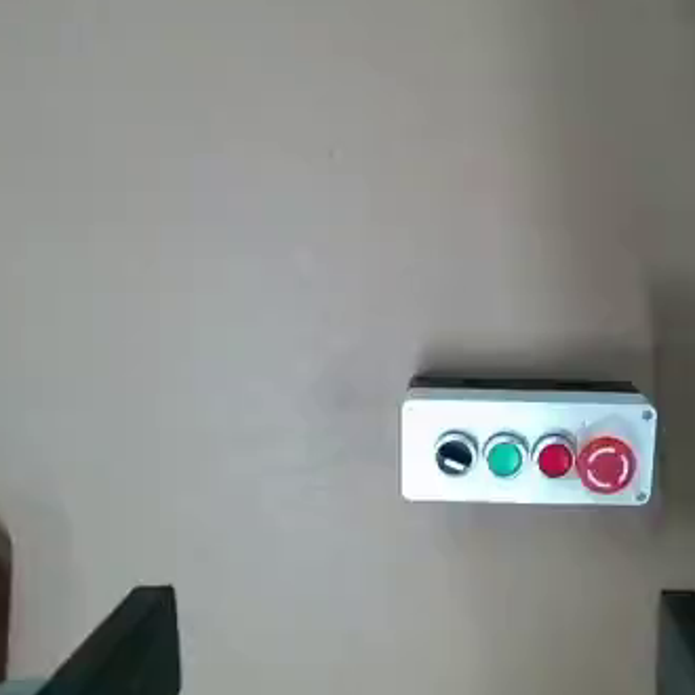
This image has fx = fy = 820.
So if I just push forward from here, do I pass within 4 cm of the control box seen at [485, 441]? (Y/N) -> N.
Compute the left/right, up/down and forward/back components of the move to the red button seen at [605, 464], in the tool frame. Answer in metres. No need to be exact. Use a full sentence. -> You'd move 0.09 m to the right, 0.08 m down and 0.37 m forward.
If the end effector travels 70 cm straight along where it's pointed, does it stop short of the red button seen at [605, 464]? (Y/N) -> N.
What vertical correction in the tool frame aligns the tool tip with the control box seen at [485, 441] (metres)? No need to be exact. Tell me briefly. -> It's 0.07 m down in the gripper's frame.
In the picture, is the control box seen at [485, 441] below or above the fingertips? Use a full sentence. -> In the picture, the control box seen at [485, 441] is above the fingertips.
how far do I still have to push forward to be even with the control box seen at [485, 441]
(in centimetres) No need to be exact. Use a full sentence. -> Depth-wise, along the approach, the control box seen at [485, 441] lies in front of the fingers by 38 cm.
